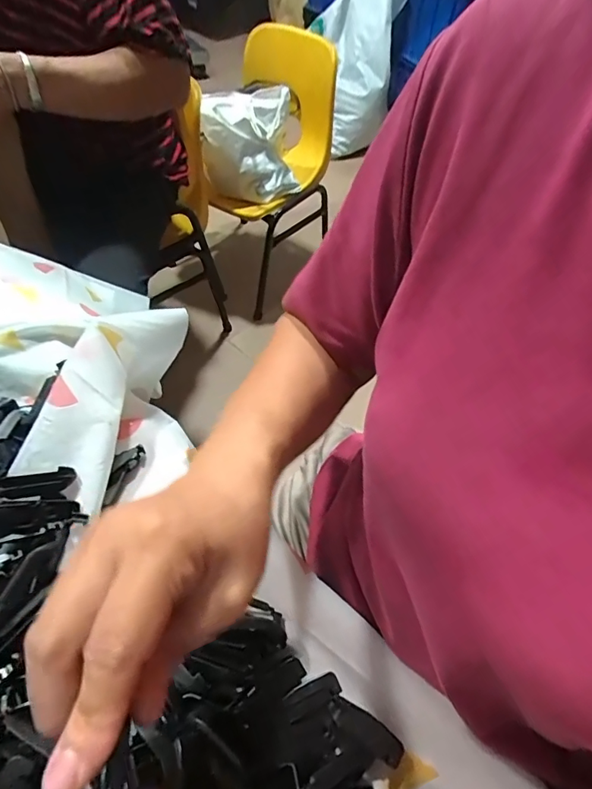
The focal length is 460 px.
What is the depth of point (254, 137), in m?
1.067
